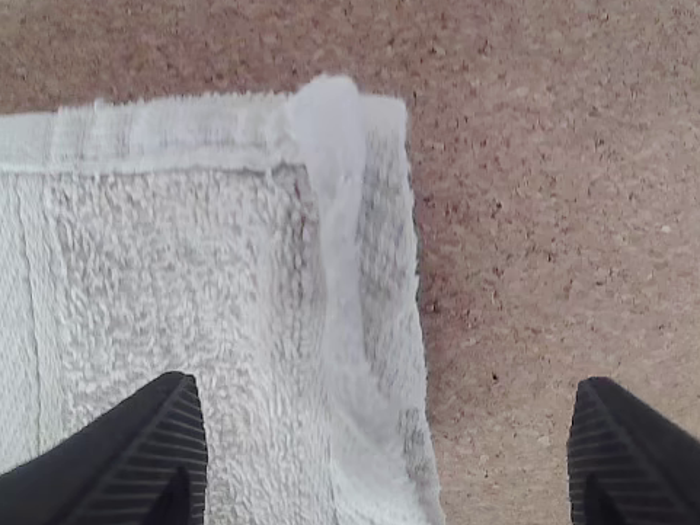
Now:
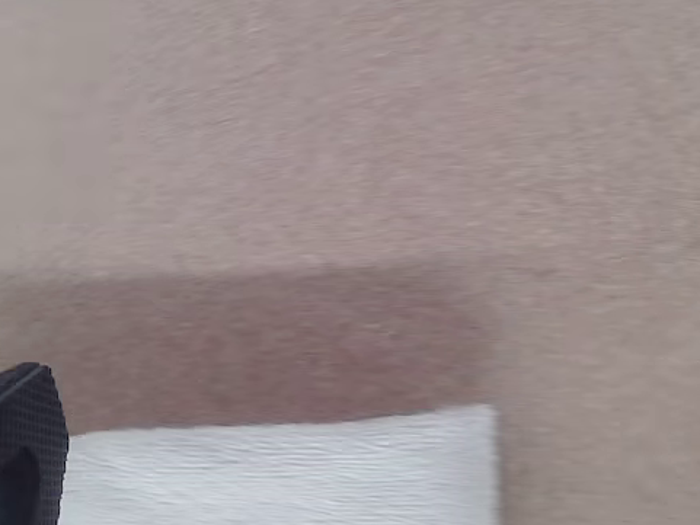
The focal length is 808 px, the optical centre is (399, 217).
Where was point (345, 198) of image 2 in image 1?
out of view
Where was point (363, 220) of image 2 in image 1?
out of view
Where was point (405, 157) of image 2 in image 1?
out of view
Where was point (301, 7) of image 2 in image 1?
out of view
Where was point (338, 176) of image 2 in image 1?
out of view
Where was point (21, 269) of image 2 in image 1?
out of view
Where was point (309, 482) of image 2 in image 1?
out of view
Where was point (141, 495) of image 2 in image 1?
out of view
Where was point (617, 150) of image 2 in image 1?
out of view
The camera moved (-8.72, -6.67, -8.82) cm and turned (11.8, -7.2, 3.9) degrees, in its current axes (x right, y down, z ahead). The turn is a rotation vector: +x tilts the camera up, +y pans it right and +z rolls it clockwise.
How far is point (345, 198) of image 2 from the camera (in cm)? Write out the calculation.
Same point in image 1: out of view, so can't triangulate
Estimated depth ~ 25.8 cm
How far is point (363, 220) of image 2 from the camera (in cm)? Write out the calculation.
Same point in image 1: out of view, so can't triangulate
Estimated depth ~ 25.6 cm
